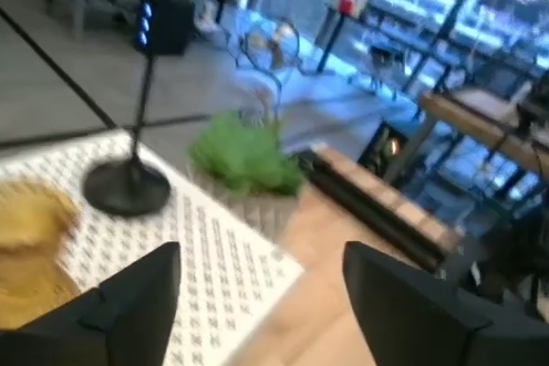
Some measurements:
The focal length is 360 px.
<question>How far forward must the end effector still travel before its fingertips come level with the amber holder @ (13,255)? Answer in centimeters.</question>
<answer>About 2.9 centimeters along the axis.</answer>
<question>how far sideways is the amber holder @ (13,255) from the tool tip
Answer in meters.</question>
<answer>Maybe 0.097 meters left.</answer>
